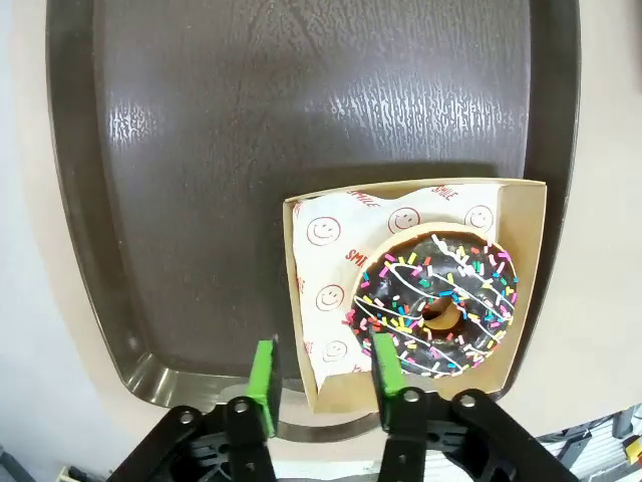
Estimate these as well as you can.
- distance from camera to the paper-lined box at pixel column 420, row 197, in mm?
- 171 mm or so.
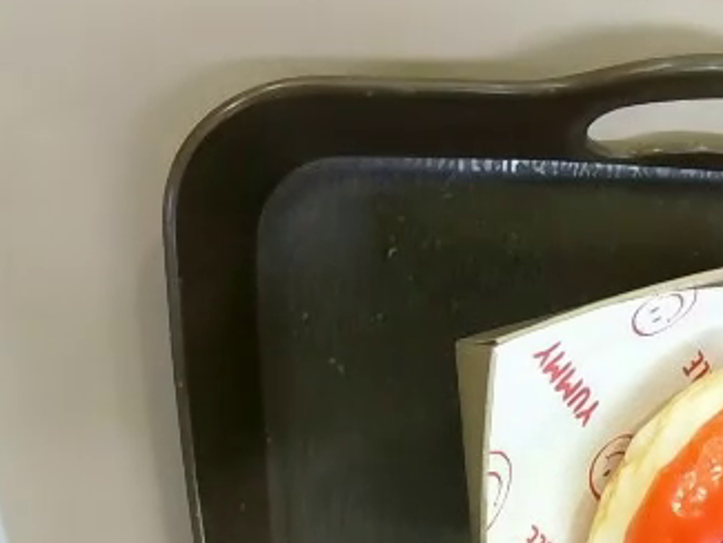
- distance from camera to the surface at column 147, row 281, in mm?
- 213 mm or so.
